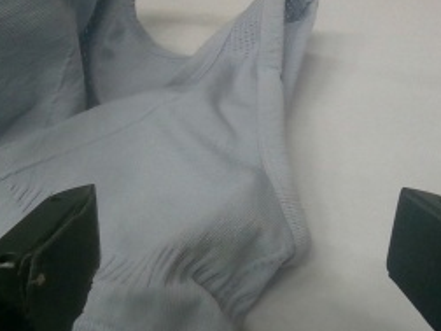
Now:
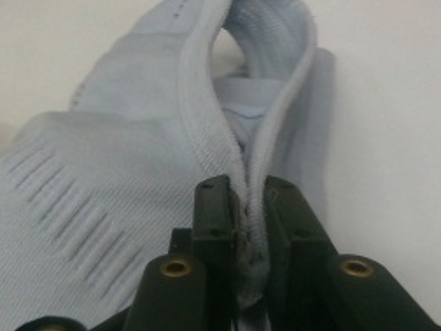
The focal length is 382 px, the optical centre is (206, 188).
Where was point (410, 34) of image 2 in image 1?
[424, 7]
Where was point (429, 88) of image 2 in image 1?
out of view
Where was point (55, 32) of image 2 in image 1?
hidden
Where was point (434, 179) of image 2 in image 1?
out of view
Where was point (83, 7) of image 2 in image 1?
hidden
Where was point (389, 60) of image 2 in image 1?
[406, 28]
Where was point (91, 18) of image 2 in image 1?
hidden
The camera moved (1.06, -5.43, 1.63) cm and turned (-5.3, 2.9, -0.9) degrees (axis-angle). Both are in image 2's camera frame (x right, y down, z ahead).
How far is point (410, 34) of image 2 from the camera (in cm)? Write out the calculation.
In image 1: (424, 7)
Lens distortion: small
With the camera's turn undone = (424, 7) rotated by (5.3, -2.9, 0.9) degrees = (412, -29)
Shift in y = -29 - 34 = -63 px
Pixels from centre = -29 - 188 = -217 px
Depth = (focal length × move down - pixels from centre × move ahead) / shift = (382 × (-5.43) - (-217) × 1.63) / (-63) = (-2074.26 - (-353.71)) / (-63) = -1720.55 / (-63) = 27.3 cm
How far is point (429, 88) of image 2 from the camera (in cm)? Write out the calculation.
In image 1: out of view, so can't triangulate
Depth by eye ≈ 23.8 cm
